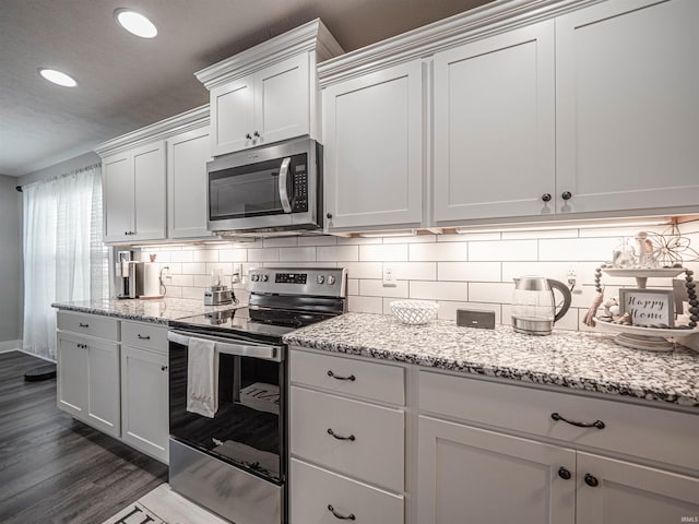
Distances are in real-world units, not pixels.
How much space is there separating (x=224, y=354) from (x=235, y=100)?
148cm

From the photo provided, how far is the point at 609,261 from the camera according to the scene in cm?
135

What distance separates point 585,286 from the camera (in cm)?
140

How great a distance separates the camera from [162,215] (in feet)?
7.77

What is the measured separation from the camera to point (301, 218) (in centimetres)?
163

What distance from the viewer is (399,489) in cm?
112

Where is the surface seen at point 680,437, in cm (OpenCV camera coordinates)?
(84, 44, 78)

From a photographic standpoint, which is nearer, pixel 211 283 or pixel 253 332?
pixel 253 332

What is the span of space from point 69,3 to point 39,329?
14.5 ft

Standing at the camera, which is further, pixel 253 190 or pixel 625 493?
pixel 253 190

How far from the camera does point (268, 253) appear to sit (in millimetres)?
2248

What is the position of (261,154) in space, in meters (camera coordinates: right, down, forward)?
(-0.51, -0.62, 1.76)

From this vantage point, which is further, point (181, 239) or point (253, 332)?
point (181, 239)

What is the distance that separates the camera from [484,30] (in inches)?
50.2

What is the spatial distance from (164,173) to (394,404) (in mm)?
2331

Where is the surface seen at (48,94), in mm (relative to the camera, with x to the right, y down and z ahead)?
(-2329, -1298, 2367)

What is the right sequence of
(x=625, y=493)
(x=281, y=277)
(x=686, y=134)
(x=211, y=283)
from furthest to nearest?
1. (x=211, y=283)
2. (x=281, y=277)
3. (x=686, y=134)
4. (x=625, y=493)

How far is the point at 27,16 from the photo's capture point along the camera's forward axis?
5.22 ft

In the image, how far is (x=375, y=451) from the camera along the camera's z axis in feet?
3.80

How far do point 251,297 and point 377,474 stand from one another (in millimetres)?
1396

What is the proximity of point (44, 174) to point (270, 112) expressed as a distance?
4455 mm

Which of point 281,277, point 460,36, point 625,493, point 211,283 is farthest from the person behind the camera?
point 211,283

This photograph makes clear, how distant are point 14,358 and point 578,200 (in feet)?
20.8
